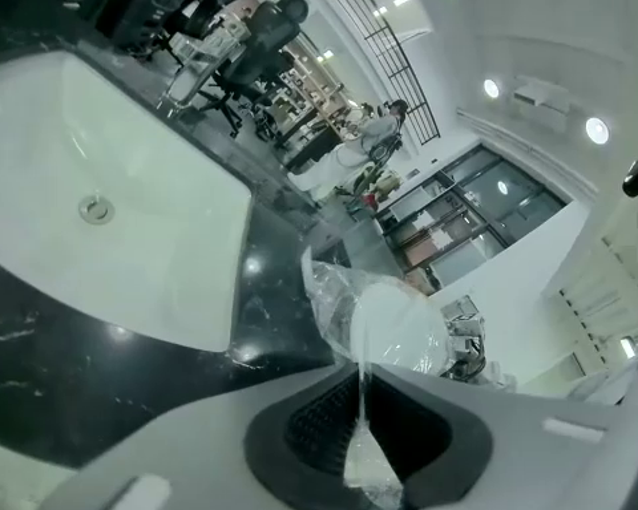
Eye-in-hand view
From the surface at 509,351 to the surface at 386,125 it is 4.02 metres.
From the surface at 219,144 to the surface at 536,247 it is 4.79 metres.
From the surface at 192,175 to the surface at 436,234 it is 5.33 metres.
